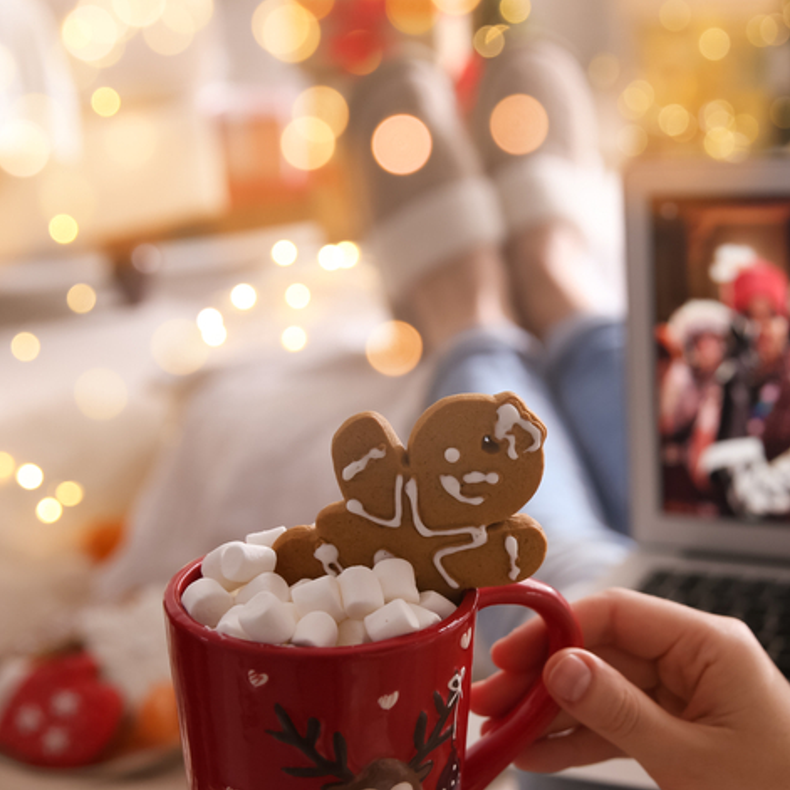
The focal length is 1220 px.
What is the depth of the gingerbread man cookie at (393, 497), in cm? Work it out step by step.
Opposite edges: (273, 545), (546, 545)
Real size ≈ 8.6 cm
Size in the image = 546 - 273 = 273 px
Depth = focal length · real size / size in the image = 1220 · 8.6 / 273 = 38.4 cm
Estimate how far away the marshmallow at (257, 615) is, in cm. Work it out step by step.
Opposite edges: (219, 625), (295, 625)
Real size ≈ 2.2 cm
Size in the image = 295 - 219 = 76 px
Depth = focal length · real size / size in the image = 1220 · 2.2 / 76 = 35.3 cm
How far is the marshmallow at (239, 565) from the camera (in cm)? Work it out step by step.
Opposite edges: (205, 577), (269, 546)
Real size ≈ 2.2 cm
Size in the image = √((269 - 205)² + (577 - 546)²) = 71 px
Depth = focal length · real size / size in the image = 1220 · 2.2 / 71 = 37.8 cm
